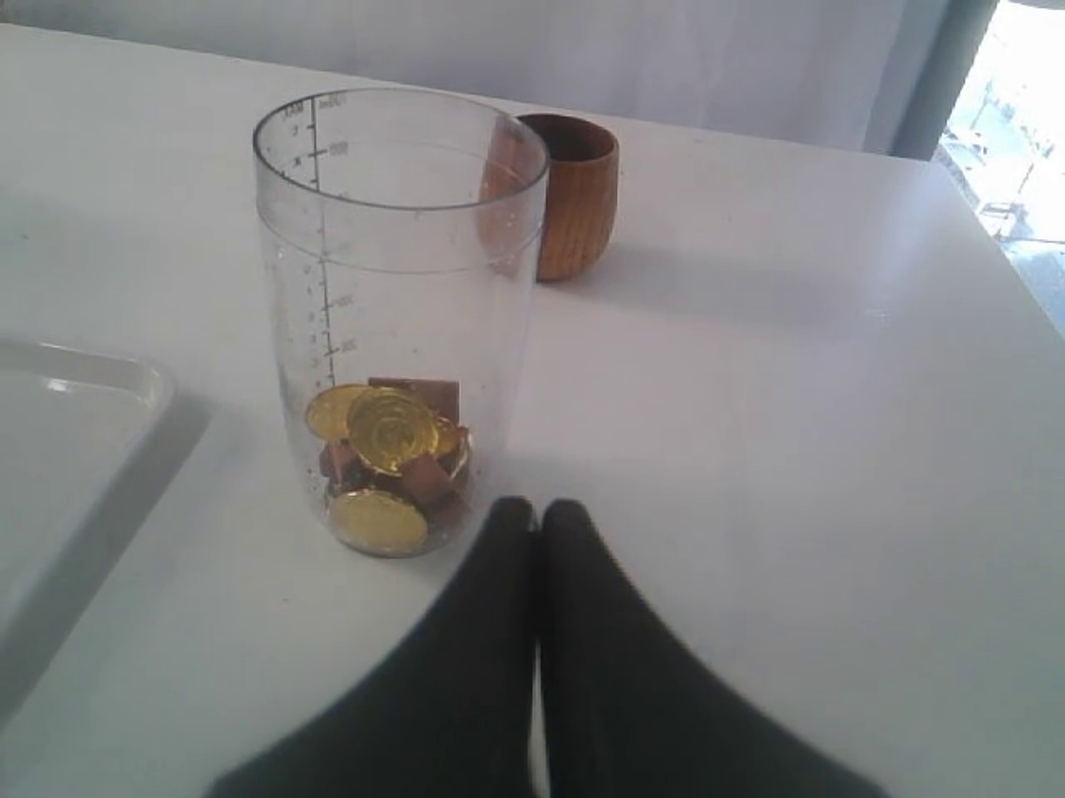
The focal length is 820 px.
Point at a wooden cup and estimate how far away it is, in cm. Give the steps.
Position in the image: (564, 192)
Endpoints: (567, 117), (584, 272)
Size in pixels = sqrt((584 - 567)**2 + (272 - 117)**2) = 156 px
Physical size ~ 8.8 cm
Distance = focal length * physical size / size in pixels = 820 * 8.8 / 156 = 46.3 cm
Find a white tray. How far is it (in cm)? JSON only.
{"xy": [67, 448], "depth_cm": 34.2}
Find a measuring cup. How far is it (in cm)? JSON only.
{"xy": [401, 315], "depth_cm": 23.5}
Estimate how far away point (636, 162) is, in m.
0.641
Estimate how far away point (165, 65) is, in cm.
69.2
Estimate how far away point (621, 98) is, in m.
0.736
